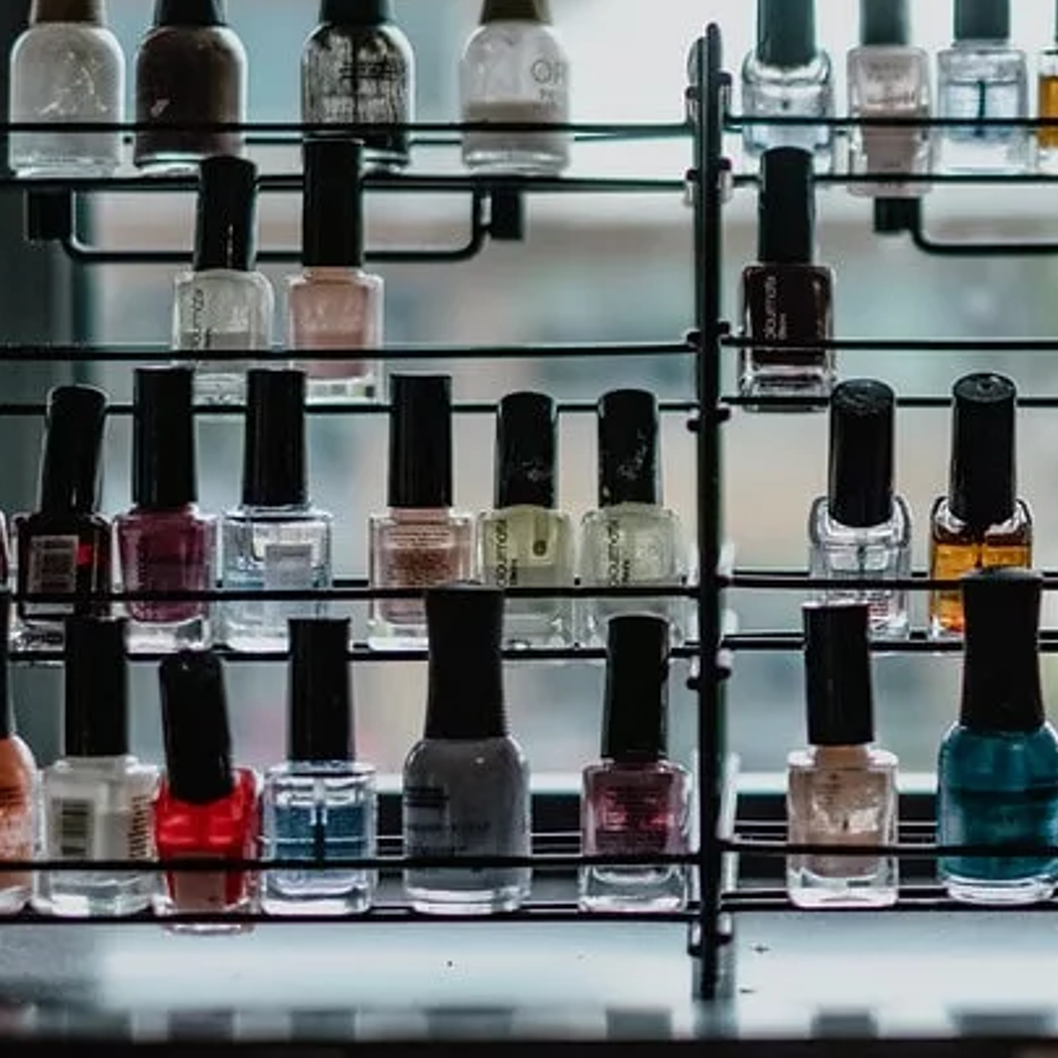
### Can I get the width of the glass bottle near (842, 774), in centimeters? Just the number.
2.9

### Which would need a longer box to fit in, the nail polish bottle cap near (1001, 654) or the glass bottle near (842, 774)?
glass bottle

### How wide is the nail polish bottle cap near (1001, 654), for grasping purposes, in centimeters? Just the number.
1.9

